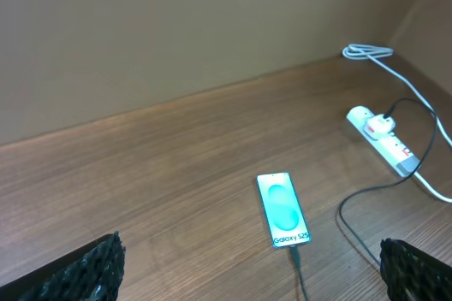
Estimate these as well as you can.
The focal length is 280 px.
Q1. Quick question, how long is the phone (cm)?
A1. 13.8cm

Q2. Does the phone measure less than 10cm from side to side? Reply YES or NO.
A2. YES

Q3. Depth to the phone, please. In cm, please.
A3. 50.0cm

